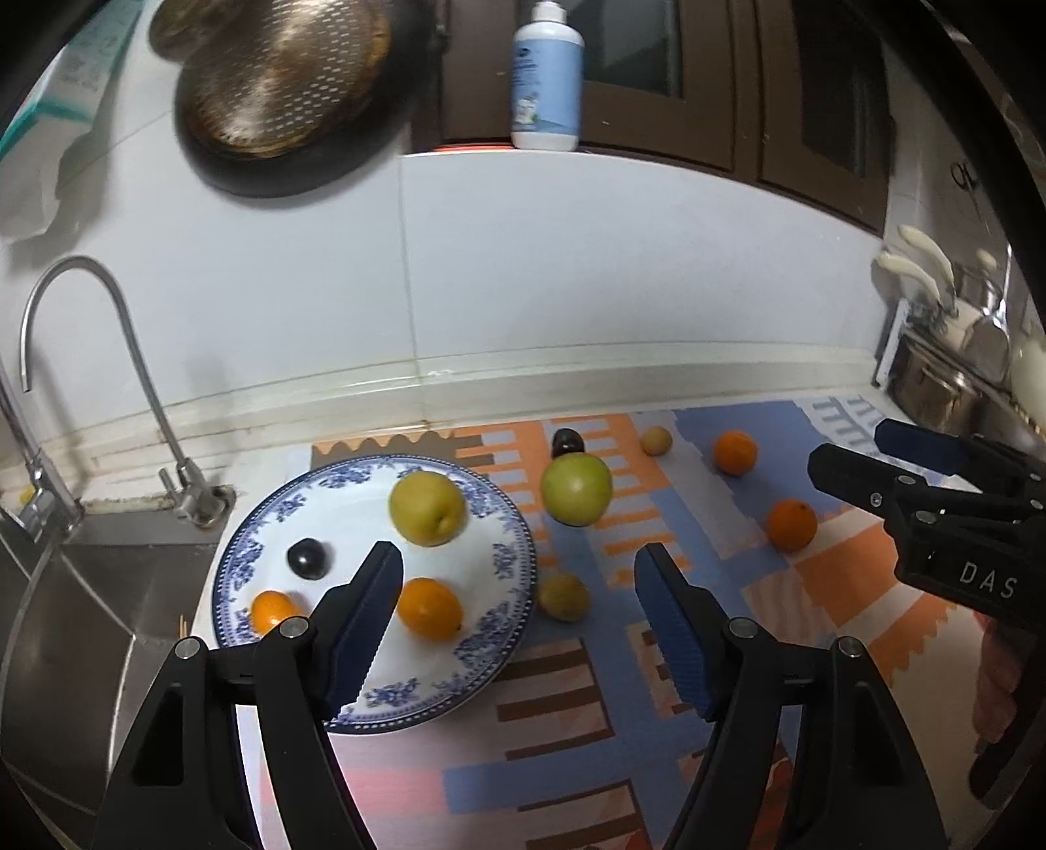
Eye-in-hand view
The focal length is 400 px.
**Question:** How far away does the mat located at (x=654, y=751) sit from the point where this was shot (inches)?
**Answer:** Approximately 5.7 in.

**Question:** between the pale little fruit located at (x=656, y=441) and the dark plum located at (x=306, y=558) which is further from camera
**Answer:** The pale little fruit is more distant.

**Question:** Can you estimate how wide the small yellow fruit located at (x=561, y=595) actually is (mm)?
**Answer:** I'd put it at 29 mm.

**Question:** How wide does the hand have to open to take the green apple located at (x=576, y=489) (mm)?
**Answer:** Looks like 48 mm.

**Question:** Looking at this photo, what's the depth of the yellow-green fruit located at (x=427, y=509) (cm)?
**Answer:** The depth is 23.1 cm.

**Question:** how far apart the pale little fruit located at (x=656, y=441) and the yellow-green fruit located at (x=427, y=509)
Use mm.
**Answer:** About 199 mm.

